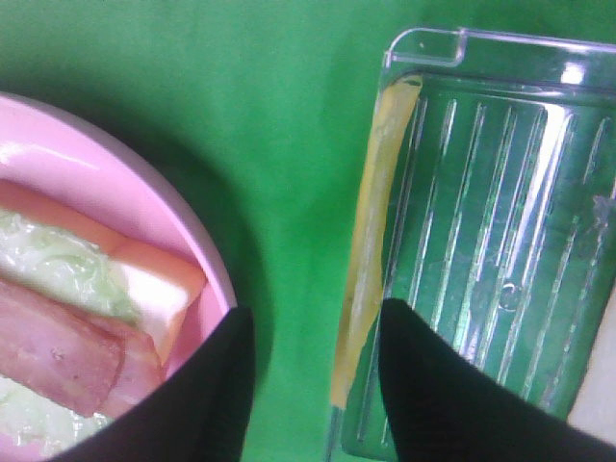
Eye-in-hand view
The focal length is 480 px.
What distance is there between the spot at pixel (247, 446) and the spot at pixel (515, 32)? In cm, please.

21.7 cm

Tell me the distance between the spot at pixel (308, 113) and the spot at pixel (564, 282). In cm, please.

12.4 cm

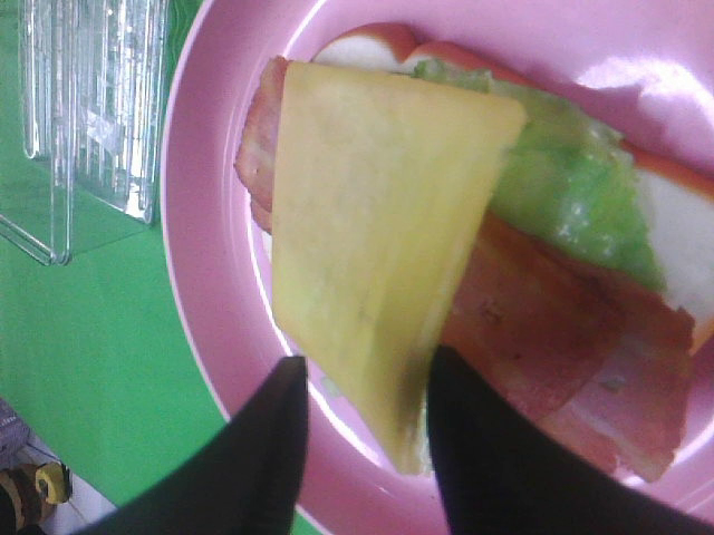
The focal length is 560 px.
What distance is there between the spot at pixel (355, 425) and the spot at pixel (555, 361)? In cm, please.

9.8 cm

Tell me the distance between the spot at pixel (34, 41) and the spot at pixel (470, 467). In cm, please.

31.3 cm

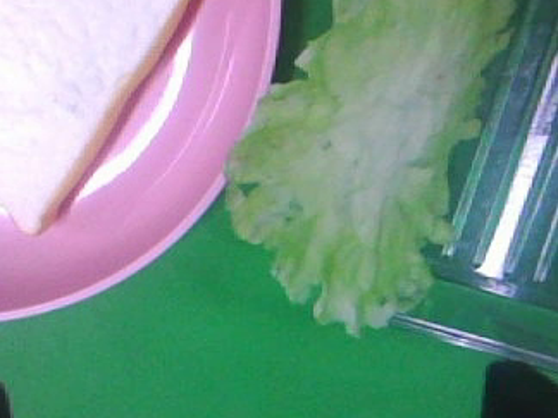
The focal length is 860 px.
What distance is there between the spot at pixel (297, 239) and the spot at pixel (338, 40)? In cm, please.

5.3 cm

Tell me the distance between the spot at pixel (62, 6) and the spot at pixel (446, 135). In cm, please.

12.1 cm

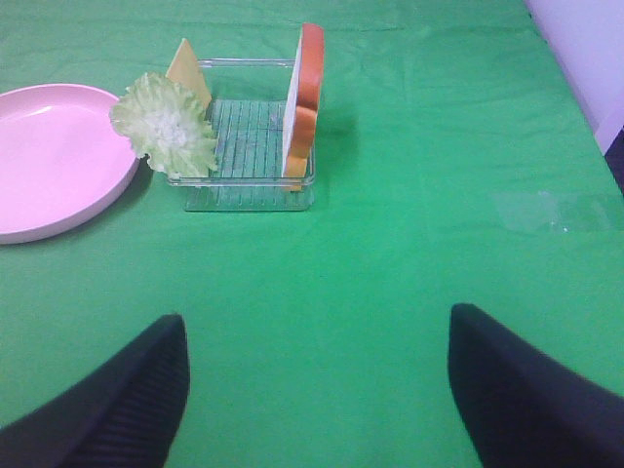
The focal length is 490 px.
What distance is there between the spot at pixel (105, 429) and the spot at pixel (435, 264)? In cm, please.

37.5 cm

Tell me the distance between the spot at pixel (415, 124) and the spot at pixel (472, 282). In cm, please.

21.0 cm

